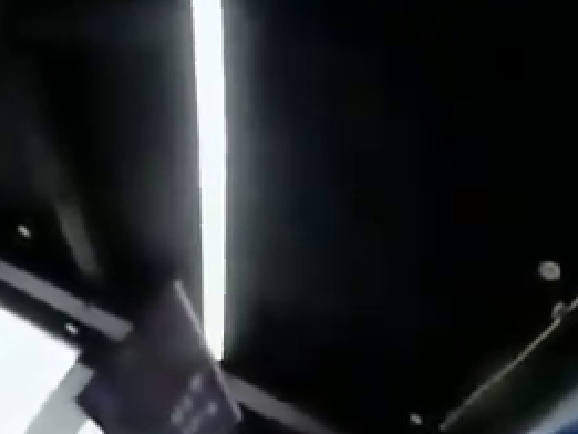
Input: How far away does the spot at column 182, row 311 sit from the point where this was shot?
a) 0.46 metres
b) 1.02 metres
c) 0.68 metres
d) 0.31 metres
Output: b)
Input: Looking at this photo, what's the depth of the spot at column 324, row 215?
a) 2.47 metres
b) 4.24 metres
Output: a)
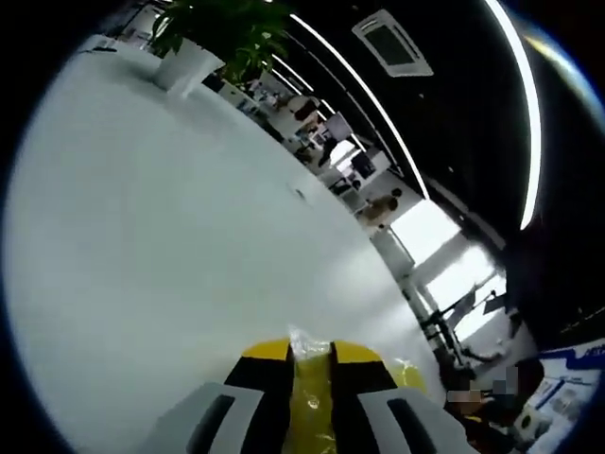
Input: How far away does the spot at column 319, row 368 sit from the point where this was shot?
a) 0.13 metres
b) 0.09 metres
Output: b)
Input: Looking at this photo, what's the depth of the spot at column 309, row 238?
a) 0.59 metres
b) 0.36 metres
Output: b)
